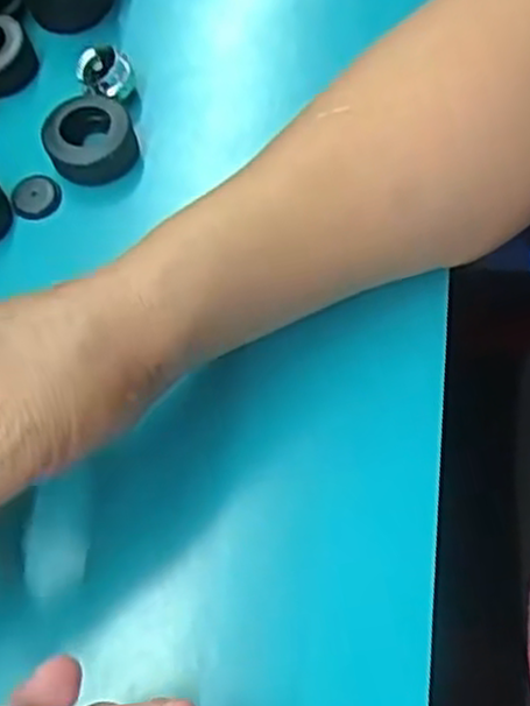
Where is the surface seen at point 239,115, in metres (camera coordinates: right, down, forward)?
(-0.011, -0.106, 0.403)

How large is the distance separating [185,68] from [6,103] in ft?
0.29

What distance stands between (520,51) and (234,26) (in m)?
0.18

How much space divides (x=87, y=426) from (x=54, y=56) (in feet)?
0.83

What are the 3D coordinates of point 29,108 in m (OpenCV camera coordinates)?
(-0.110, -0.113, 0.426)

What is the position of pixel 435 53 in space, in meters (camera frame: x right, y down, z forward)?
(0.061, -0.104, 0.309)

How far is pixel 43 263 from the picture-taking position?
1.283 feet

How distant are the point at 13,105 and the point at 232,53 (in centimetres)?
10.7

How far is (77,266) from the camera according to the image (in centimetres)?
39.3

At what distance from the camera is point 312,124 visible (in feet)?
1.01

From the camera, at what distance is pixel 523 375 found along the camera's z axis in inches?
19.50

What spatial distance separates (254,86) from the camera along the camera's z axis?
41.4 cm

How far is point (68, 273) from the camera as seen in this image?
1.293 feet

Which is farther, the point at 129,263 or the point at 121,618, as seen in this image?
the point at 121,618

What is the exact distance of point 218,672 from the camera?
303 millimetres

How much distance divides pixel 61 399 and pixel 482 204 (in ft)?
0.55

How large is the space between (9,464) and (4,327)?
0.04m

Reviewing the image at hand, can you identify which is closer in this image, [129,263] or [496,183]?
[129,263]

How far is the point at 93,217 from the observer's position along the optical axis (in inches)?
15.55

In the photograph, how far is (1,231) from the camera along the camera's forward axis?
389 mm
